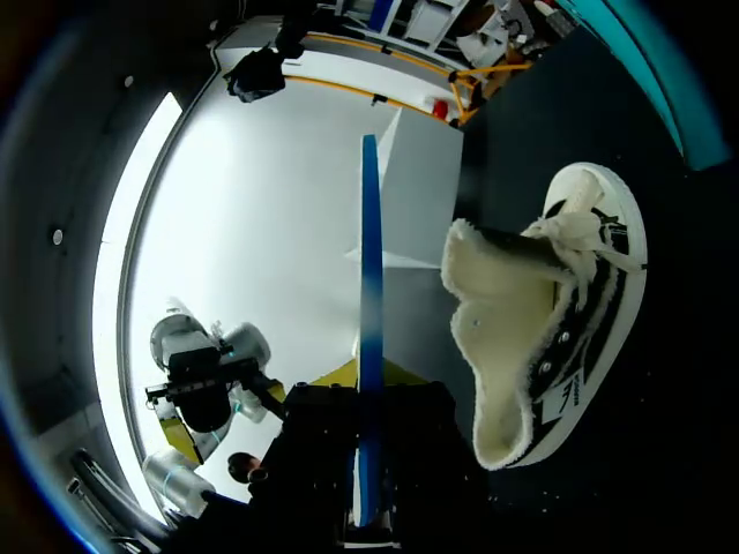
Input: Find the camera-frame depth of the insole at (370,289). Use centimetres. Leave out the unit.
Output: 8.8
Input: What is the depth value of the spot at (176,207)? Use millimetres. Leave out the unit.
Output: 1359
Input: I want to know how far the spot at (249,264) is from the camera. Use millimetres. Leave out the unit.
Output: 1484
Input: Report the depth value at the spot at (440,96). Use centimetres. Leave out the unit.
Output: 172.6
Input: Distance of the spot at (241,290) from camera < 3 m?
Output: yes
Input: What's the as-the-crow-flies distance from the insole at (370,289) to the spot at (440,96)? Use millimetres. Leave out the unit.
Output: 2394
